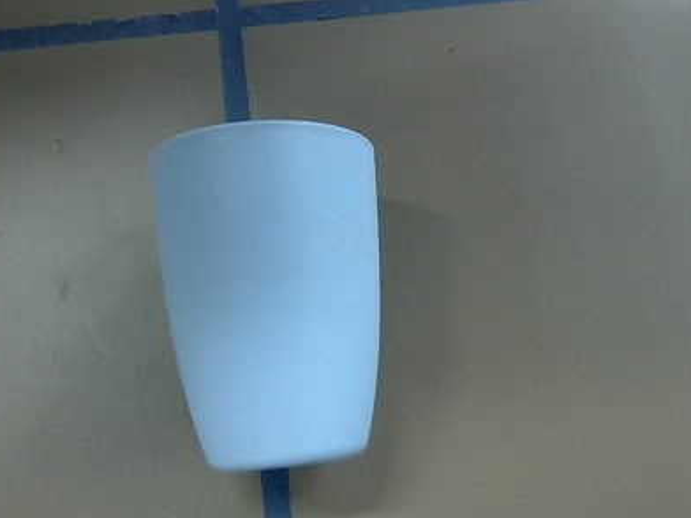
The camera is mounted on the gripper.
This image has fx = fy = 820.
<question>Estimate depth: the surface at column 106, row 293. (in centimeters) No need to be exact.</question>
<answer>Approx. 32 cm</answer>
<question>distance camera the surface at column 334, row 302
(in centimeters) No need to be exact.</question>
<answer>Approx. 26 cm</answer>
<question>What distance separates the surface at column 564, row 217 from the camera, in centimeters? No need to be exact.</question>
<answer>Approx. 32 cm</answer>
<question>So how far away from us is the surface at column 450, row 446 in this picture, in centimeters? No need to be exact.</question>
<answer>Approx. 30 cm</answer>
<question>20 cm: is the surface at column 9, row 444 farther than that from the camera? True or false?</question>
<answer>True</answer>
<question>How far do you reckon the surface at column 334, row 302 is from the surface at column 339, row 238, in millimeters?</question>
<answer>Approx. 20 mm</answer>
